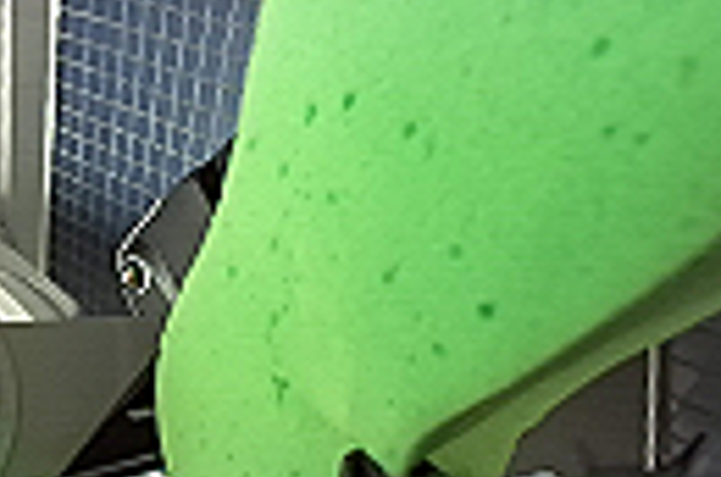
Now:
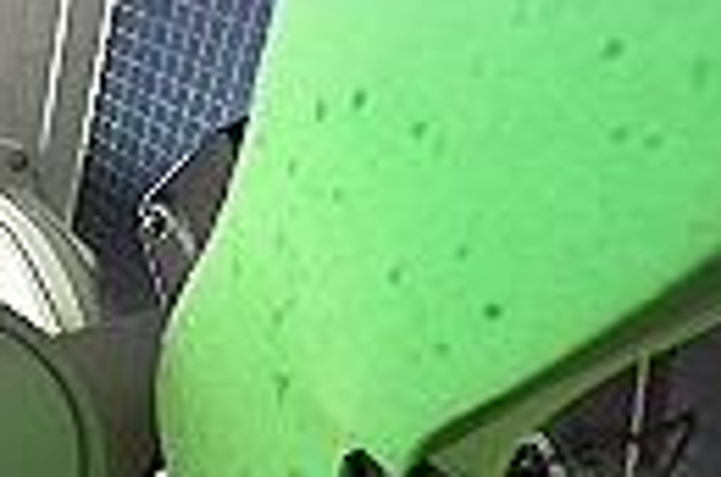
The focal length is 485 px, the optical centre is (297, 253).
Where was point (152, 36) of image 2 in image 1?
[103, 64]
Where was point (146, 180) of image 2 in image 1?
[120, 213]
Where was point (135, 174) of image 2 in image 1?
[106, 207]
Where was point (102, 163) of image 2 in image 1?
[66, 197]
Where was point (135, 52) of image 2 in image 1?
[90, 84]
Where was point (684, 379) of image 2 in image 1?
[684, 370]
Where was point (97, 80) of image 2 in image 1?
[51, 114]
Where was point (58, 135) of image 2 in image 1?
[19, 178]
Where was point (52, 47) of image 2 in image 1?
out of view
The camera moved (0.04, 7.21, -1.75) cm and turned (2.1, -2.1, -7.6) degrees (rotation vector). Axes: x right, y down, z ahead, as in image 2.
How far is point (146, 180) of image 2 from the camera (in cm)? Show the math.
Match in image 1: (120, 213)
Lens distortion: small
With the camera's turn undone = (120, 213) rotated by (-2.1, 2.1, 7.6) degrees = (146, 210)
Disparity in y = 210 - 180 = 30 px
Pixels from centre = 210 - 253 = -43 px
Depth = (focal length × move down - pixels from centre × move ahead) / disparity = (485 × 7.21 - (-43) × (-1.75)) / 30 = (3496.85 - 75.25) / 30 = 3421.6 / 30 = 114.1 cm
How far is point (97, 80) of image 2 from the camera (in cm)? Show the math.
Match in image 1: (51, 114)
Lens distortion: small
With the camera's turn undone = (51, 114) rotated by (-2.1, 2.1, 7.6) degrees = (94, 106)
Disparity in y = 106 - 80 = 26 px
Pixels from centre = 106 - 253 = -147 px
Depth = (focal length × move down - pixels from centre × move ahead) / disparity = (485 × 7.21 - (-147) × (-1.75)) / 26 = (3496.85 - 257.25) / 26 = 3239.6 / 26 = 124.6 cm
